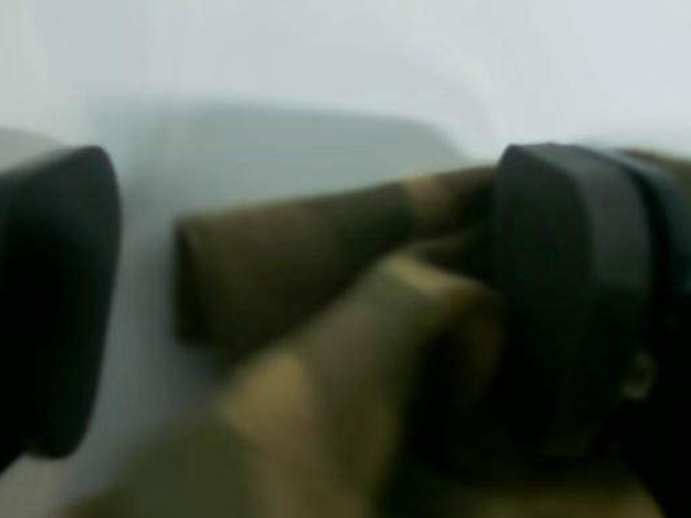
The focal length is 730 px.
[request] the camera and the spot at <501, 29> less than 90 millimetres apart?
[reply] no
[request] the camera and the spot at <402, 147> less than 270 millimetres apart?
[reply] yes
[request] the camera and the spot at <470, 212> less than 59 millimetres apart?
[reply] no
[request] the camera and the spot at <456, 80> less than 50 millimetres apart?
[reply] no
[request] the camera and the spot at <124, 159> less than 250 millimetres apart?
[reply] yes
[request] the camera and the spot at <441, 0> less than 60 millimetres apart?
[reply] no
